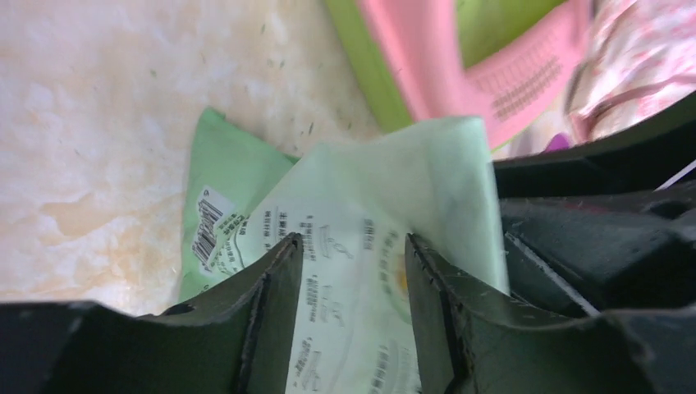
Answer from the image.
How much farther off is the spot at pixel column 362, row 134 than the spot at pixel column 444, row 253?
0.232 m

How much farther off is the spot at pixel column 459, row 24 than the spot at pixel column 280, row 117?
0.102 m

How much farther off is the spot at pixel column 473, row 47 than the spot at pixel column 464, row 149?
0.312 m

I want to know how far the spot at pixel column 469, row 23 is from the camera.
0.426 m

